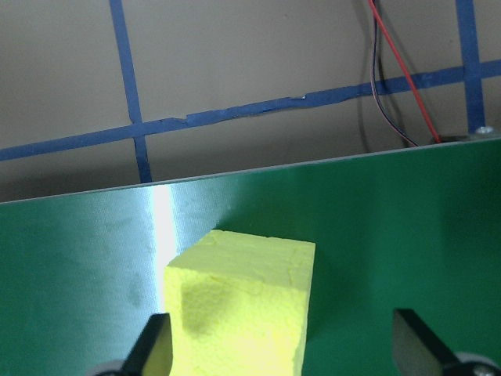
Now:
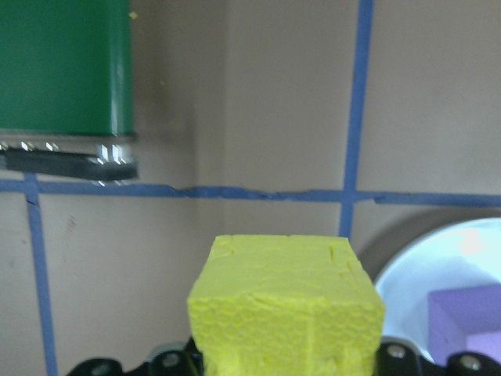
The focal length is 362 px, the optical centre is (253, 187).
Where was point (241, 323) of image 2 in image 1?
moved
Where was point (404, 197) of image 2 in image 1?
out of view
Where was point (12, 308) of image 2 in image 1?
out of view
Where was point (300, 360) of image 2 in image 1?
moved
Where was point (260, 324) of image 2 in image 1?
moved
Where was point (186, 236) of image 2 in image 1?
out of view
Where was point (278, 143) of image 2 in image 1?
out of view
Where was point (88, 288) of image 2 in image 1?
out of view
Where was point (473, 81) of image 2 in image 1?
out of view
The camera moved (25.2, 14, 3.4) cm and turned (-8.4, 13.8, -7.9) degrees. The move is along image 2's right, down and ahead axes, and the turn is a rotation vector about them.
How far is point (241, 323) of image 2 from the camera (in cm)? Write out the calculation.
Same point in image 1: it moved, so can't triangulate
Depth by eye ≈ 10.8 cm
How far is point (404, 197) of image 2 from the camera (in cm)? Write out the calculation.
Same point in image 1: out of view, so can't triangulate
Depth by eye ≈ 27.7 cm
